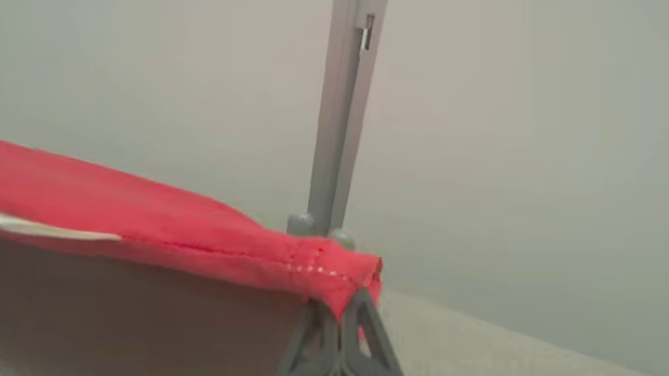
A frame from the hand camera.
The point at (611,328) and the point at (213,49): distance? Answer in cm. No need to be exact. Approximately 59 centimetres.
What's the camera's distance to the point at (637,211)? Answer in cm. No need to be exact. Approximately 46 centimetres.
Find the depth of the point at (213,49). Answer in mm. Approximately 597 millimetres.
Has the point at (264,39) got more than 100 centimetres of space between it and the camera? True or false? False.
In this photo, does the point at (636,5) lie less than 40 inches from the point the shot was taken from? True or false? True.
